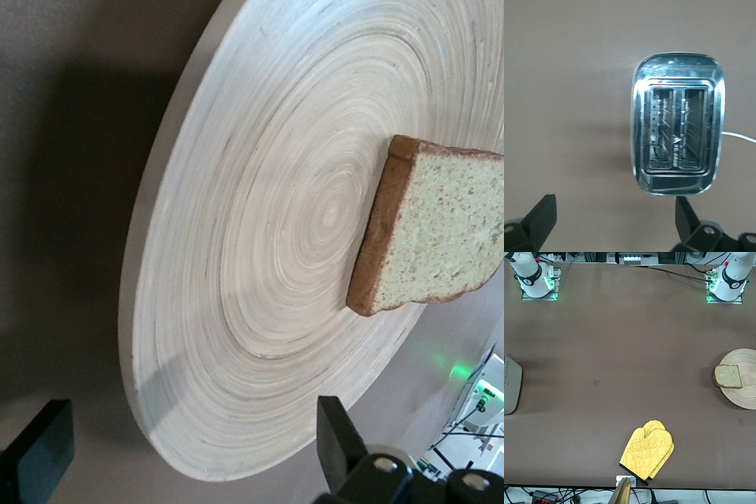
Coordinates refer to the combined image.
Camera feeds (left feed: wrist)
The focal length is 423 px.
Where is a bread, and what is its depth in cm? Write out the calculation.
Location: (444, 236)
Opposite edges: (421, 302), (467, 149)
Apparent span = √((467 - 421)² + (302 - 149)²) = 160 px
Physical span ≈ 10.8 cm
Distance = focal length · physical span / apparent span = 423 · 10.8 / 160 = 28.6 cm
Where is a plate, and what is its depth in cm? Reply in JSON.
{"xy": [252, 252], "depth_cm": 19.9}
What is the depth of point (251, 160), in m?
0.167
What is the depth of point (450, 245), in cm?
28.8
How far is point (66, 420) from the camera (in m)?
0.146
